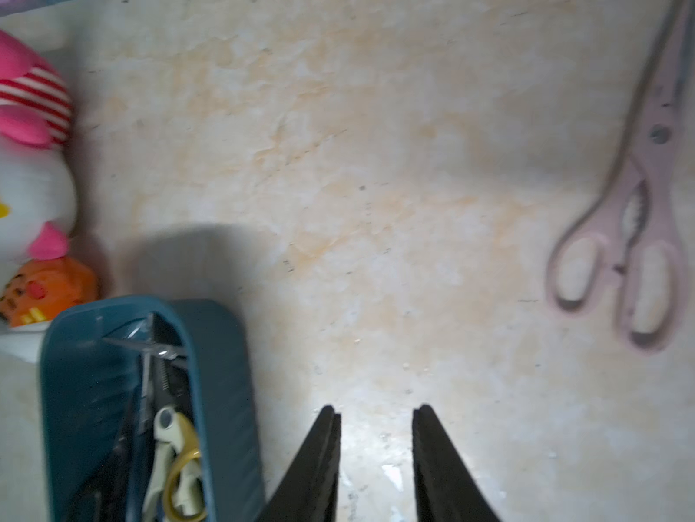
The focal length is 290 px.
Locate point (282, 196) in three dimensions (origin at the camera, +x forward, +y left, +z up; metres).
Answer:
(0.253, 0.055, 0.052)

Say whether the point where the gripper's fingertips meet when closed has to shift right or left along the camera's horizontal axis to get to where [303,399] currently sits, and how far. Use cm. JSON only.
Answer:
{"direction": "left", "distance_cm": 4.1}

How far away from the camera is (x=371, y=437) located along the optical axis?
0.231 metres

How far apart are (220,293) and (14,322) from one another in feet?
0.572

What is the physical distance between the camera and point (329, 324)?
0.791 ft

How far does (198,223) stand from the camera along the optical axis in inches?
11.07

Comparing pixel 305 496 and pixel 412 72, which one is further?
pixel 412 72

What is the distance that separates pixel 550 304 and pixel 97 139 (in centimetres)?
44.9

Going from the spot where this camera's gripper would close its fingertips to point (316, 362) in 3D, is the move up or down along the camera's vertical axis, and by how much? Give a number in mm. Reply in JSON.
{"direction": "down", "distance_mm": 29}

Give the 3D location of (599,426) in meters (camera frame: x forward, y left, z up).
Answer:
(0.185, -0.164, -0.100)

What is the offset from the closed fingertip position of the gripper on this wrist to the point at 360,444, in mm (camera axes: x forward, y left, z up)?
(138, -7, -86)

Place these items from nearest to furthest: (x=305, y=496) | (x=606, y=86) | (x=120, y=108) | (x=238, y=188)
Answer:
(x=305, y=496), (x=606, y=86), (x=238, y=188), (x=120, y=108)

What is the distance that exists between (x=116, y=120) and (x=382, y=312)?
13.03 inches

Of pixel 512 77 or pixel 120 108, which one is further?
pixel 120 108

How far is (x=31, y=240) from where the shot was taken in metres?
0.276

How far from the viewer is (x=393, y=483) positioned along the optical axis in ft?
0.742

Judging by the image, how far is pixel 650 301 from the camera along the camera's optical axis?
175 mm

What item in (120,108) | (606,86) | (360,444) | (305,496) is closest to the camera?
(305,496)

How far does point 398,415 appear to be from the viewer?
0.738 ft

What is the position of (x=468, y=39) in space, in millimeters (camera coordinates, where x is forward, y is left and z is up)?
(206, -87, 149)

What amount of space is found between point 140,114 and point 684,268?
1.501 ft

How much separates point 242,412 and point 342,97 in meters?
0.252

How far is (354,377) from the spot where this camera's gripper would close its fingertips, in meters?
0.144

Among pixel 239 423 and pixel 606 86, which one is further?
pixel 239 423

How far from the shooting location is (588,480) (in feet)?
0.614

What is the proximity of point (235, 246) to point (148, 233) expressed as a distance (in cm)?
10.4

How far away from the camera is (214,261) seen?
0.276m
